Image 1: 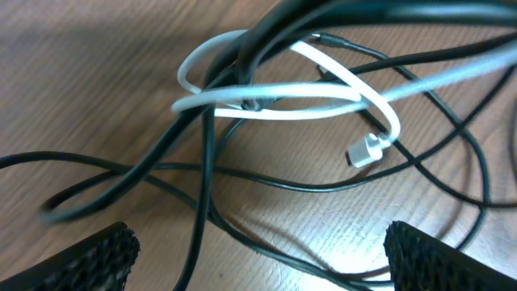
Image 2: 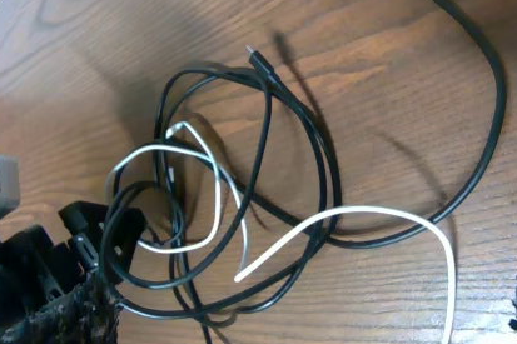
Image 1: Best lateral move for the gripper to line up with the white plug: right.
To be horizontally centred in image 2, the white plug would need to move right.
